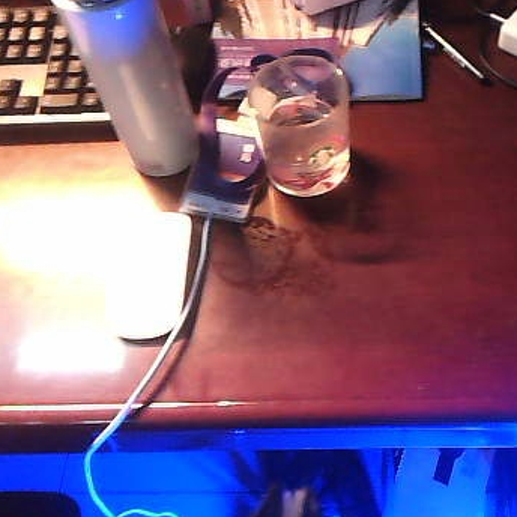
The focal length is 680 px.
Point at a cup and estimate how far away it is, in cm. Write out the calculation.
Location: (296, 92)
Edge pixels: (299, 54), (299, 196)
Size in the image = 196 - 54 = 142 px
Real size: about 11.5 cm
Depth = focal length * real size / size in the image = 680 * 11.5 / 142 = 55.1 cm
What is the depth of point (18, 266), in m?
0.550
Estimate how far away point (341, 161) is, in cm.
56.4
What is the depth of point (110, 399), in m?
0.488
